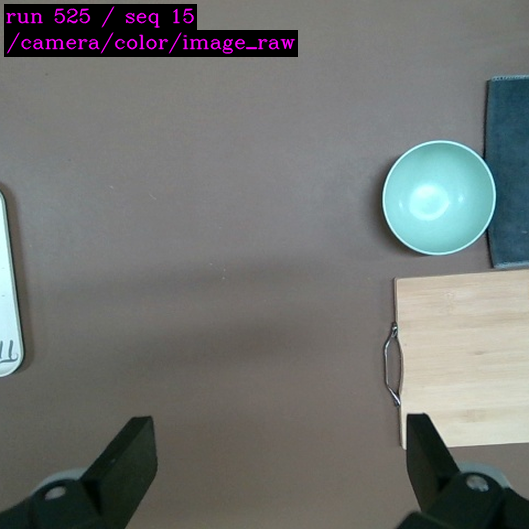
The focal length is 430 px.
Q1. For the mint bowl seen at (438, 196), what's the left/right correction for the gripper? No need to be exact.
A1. right: 18 cm

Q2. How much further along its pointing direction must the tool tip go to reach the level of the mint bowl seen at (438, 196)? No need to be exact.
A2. 39 cm

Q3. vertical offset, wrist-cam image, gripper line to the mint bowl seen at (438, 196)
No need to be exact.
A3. up: 10 cm

